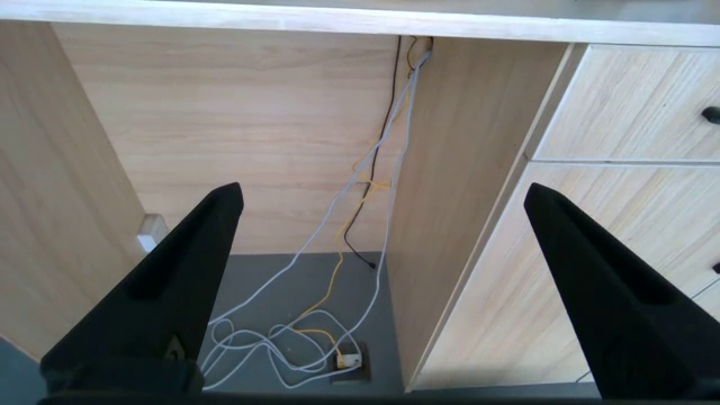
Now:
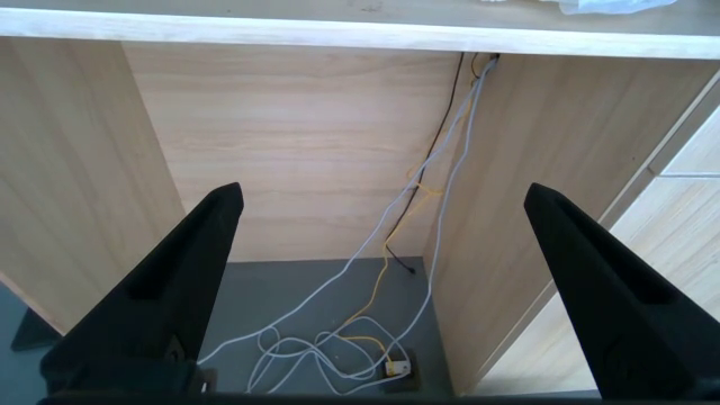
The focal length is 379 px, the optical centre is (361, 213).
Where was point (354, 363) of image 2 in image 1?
[306, 356]
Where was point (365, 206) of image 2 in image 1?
[320, 200]
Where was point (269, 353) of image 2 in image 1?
[221, 345]
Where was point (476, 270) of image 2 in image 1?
[417, 263]
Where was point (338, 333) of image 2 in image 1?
[292, 326]
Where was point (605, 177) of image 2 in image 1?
[497, 164]
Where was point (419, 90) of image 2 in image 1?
[360, 83]
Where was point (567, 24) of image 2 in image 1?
out of view
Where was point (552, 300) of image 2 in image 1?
[466, 291]
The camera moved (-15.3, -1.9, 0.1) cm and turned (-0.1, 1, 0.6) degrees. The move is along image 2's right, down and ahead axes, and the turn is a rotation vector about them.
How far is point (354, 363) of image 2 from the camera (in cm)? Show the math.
Match in image 1: (306, 356)
Lens distortion: small
Without the rotation = (306, 356) rotated by (0.1, -1, -0.6) degrees = (301, 356)
Disparity in x = 301 - 354 = -53 px
Pixels from centre = 301 - 361 = -60 px
Depth = (focal length * move right - pixels from centre * move ahead) / disparity = (379 * (-15.3) - (-60) * 0.1) / (-53) = (-5798.7 - (-6)) / (-53) = -5792.7 / (-53) = 109.3 cm
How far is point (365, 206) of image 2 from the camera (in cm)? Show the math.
Match in image 1: (320, 200)
Lens distortion: small
Without the rotation = (320, 200) rotated by (0.1, -1, -0.6) degrees = (313, 200)
Disparity in x = 313 - 365 = -52 px
Pixels from centre = 313 - 361 = -48 px
Depth = (focal length * move right - pixels from centre * move ahead) / disparity = (379 * (-15.3) - (-48) * 0.1) / (-52) = (-5798.7 - (-4.8)) / (-52) = -5793.9 / (-52) = 111.4 cm
